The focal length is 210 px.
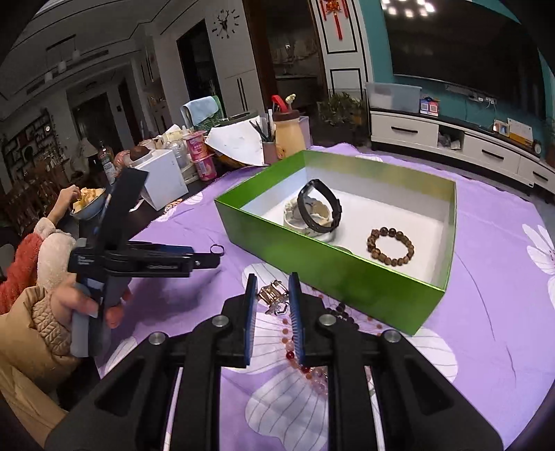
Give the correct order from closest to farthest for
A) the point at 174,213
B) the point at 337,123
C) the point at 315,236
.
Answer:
the point at 315,236, the point at 174,213, the point at 337,123

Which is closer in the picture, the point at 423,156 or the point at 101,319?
the point at 101,319

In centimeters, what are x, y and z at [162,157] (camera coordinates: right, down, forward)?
(-25.8, -15.8, 42.8)

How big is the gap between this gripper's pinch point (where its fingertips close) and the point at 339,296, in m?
0.101

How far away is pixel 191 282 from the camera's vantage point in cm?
26.0

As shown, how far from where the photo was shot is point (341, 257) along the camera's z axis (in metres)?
0.165

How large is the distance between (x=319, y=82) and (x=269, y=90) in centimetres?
156.2

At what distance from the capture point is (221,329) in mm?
69

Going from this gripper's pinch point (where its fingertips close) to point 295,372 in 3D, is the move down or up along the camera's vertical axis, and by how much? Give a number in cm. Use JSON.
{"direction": "down", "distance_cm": 9.1}

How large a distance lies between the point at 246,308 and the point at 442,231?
303 mm

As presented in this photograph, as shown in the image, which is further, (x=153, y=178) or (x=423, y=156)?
(x=423, y=156)

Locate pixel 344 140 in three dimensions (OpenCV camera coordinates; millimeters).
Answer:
(591, -722, 1635)

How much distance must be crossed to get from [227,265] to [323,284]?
5.20 inches

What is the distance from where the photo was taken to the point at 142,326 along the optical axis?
0.687 feet

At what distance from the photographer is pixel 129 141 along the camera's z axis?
421.4 centimetres

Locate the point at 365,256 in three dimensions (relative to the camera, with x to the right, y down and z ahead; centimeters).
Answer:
(11.2, 3.8, 24.3)

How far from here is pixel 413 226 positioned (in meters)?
0.266

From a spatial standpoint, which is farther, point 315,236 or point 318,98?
point 318,98

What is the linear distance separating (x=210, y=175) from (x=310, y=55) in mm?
3938

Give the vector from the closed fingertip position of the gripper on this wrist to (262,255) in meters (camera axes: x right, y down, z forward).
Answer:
(-0.016, 0.000, 0.135)

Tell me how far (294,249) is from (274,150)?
0.364 meters

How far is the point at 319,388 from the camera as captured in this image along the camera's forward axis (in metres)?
0.131

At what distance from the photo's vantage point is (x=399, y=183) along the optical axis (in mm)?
281

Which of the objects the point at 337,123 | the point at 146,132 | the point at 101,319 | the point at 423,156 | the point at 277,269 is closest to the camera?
the point at 101,319

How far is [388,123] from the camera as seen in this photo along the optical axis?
143.7 centimetres

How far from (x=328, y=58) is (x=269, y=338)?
2337 mm

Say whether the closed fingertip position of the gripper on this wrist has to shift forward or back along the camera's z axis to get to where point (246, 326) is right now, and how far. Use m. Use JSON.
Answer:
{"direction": "back", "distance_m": 0.056}
